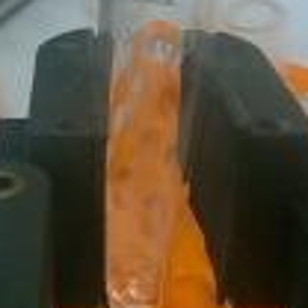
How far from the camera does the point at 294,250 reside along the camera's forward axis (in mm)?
84

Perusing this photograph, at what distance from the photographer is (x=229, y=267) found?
0.087 meters

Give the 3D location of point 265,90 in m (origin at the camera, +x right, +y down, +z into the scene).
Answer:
(0.015, -0.009, 0.087)

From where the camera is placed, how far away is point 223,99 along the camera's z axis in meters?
0.085

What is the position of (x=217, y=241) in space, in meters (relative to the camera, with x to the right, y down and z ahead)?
(0.008, 0.011, 0.088)

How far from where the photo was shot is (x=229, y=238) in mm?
85

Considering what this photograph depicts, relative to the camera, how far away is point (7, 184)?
74mm

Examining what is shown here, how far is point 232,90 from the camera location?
8.7cm

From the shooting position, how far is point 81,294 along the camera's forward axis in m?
0.086

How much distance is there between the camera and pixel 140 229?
95 millimetres

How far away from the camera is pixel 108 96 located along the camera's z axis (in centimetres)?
8.4

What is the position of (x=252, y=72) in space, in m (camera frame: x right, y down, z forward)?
(0.014, -0.012, 0.092)
